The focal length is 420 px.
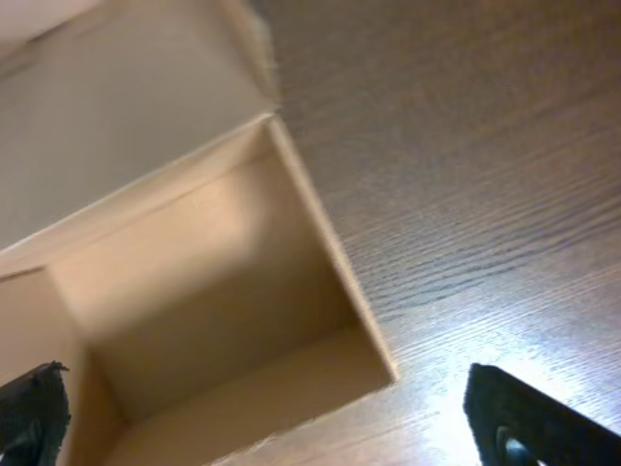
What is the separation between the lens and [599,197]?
298 millimetres

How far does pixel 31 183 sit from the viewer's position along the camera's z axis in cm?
19.2

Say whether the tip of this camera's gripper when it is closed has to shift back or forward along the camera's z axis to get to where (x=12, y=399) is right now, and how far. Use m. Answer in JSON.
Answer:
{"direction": "back", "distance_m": 0.025}

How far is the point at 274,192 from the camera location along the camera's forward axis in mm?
285

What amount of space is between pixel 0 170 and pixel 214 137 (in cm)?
11.8

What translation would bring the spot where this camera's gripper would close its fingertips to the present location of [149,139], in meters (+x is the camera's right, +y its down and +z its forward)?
(-0.065, -0.078, 0.094)

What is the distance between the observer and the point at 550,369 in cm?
30.8

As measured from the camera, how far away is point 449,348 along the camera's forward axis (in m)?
0.303

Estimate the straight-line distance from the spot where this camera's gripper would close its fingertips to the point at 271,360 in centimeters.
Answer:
21.0

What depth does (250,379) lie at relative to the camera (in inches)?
11.23

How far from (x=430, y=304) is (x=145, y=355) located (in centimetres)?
20.4

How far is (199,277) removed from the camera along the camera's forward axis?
0.944ft

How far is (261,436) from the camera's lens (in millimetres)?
201

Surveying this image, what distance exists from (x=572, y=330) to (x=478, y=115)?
16.2 cm

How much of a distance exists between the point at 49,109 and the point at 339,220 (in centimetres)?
18.5

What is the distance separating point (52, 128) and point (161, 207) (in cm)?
9.1

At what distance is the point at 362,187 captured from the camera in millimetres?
288

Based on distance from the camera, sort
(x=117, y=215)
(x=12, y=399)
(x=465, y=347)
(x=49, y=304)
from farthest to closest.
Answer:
(x=465, y=347) > (x=49, y=304) > (x=117, y=215) > (x=12, y=399)

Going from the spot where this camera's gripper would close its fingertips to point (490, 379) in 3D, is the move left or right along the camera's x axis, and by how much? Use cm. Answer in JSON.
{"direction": "right", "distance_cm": 4.6}

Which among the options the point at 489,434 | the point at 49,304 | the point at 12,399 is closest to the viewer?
the point at 12,399

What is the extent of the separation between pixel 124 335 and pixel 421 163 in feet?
0.783

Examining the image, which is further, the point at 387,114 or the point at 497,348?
the point at 497,348

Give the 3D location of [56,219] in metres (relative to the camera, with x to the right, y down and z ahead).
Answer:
(-0.117, -0.006, 0.183)

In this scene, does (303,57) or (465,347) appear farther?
(465,347)

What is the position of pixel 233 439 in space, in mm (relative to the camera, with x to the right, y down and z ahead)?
(-39, 105, 211)

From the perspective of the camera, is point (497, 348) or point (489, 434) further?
point (497, 348)

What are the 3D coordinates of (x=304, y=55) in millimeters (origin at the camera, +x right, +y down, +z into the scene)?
(-4, -117, 277)
